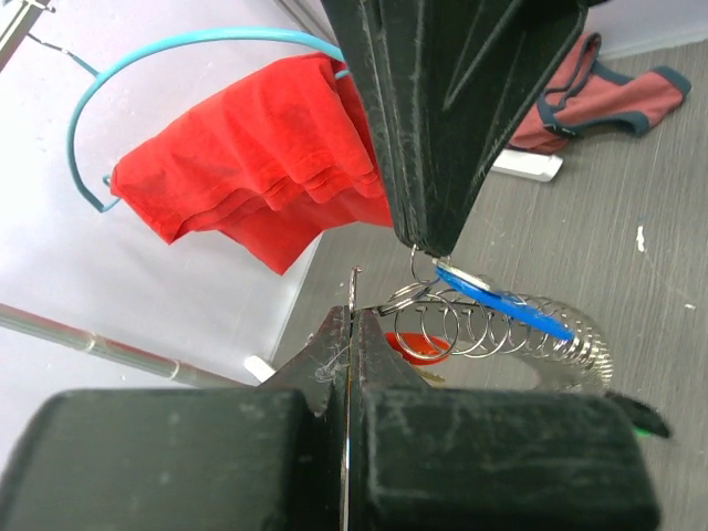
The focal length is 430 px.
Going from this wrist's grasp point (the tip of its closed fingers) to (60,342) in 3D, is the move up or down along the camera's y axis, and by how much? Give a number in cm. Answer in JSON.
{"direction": "down", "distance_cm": 5.8}

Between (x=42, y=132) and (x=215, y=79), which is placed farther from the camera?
(x=215, y=79)

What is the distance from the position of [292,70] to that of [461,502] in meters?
0.397

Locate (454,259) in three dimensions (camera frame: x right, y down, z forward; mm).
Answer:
(148, -12, 641)

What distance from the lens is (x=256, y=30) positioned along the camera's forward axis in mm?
344

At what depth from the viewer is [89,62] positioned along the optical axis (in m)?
0.593

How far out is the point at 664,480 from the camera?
391 millimetres

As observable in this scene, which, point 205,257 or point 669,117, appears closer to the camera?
point 669,117

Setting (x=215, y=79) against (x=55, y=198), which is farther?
(x=215, y=79)

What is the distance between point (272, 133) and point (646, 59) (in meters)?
0.519

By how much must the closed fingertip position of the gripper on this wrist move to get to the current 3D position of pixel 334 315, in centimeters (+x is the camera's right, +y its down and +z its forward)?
(-0.4, -0.2, -1.6)

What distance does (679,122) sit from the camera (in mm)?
511

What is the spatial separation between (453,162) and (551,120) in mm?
525

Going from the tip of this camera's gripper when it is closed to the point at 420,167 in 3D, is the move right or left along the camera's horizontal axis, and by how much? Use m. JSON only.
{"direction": "right", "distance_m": 0.019}

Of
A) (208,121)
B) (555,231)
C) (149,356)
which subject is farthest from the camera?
(555,231)

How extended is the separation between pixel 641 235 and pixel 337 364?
1.699 feet

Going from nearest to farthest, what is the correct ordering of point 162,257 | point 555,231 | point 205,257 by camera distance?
point 555,231 < point 162,257 < point 205,257

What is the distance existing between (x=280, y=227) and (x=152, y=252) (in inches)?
9.26

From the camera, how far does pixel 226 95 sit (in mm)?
404

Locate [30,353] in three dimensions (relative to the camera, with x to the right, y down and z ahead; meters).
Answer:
(-0.436, 0.116, 0.578)

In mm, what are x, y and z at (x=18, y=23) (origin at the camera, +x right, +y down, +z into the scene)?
(-270, -196, 345)

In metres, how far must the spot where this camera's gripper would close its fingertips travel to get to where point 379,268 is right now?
0.583

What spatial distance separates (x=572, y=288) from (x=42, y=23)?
74.5 centimetres

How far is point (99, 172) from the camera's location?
0.613 metres

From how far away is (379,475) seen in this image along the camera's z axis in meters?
0.032

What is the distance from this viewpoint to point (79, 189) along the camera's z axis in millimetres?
550

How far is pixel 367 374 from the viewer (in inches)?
3.44
